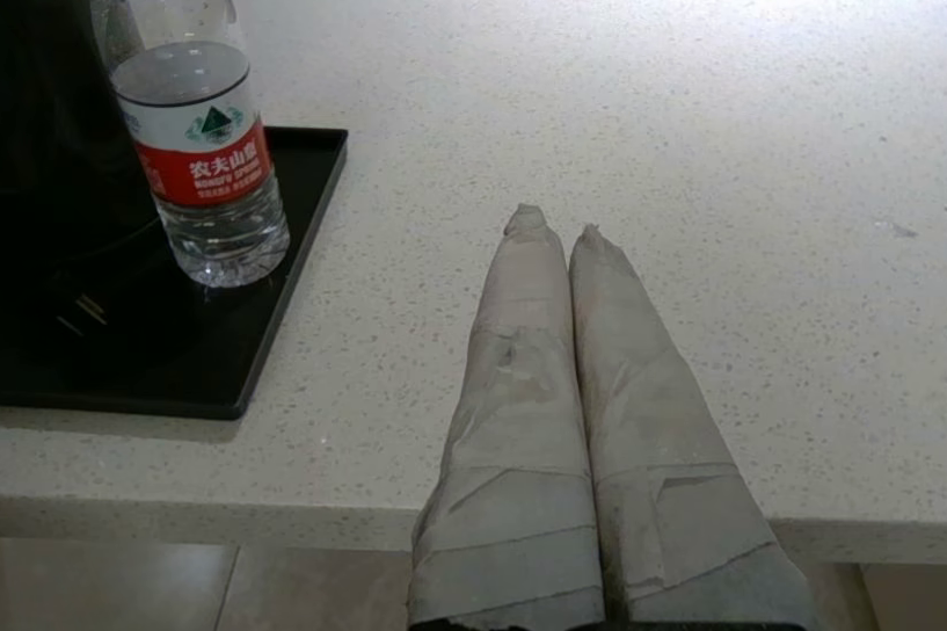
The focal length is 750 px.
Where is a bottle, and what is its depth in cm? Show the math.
Location: (170, 49)
Opposite edges: (119, 99), (248, 64)
Size in the image = √((248 − 119)² + (99 − 64)²) = 134 px
Actual size ≈ 6.2 cm
Distance = focal length × actual size ÷ size in the image = 750 × 6.2 ÷ 134 = 34.7 cm
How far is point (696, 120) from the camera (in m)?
0.558
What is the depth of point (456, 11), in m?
0.691
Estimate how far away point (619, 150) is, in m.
0.530
